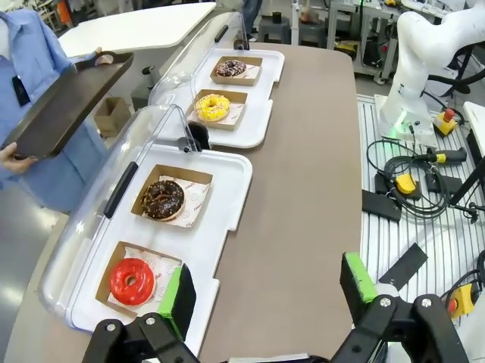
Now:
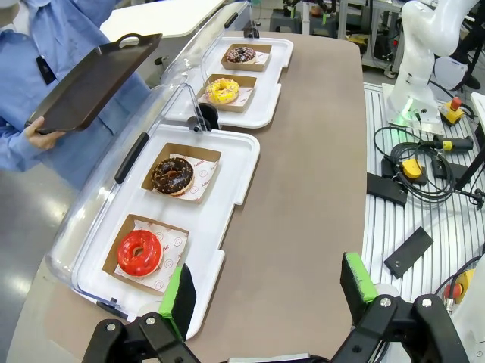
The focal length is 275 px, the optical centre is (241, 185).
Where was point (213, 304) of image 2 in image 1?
[209, 332]
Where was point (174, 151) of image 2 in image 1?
[164, 173]
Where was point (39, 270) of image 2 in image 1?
[30, 284]
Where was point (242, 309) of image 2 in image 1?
[239, 337]
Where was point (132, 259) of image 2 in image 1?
[125, 288]
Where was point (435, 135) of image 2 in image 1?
[428, 148]
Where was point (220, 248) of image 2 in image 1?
[214, 276]
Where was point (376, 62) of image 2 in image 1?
[365, 69]
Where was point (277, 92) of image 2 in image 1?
[269, 109]
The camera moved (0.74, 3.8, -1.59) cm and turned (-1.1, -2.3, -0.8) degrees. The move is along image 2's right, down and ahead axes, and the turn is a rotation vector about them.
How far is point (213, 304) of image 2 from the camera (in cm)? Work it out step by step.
Same point in image 1: (209, 332)
Lens distortion: too large to triangulate
Depth: about 44.7 cm
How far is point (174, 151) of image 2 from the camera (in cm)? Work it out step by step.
Same point in image 1: (164, 173)
Lens distortion: small
With the camera's turn undone = (164, 173) rotated by (1.1, 2.3, 0.8) degrees = (176, 167)
Shift in y = 167 - 151 = 16 px
Pixels from centre = 167 - 185 = -18 px
Depth = (focal length * move down - pixels from centre * move ahead) / shift = (275 * 3.8 - (-18) * (-1.59)) / 16 = (1045 - 28.62) / 16 = 1016.38 / 16 = 63.5 cm
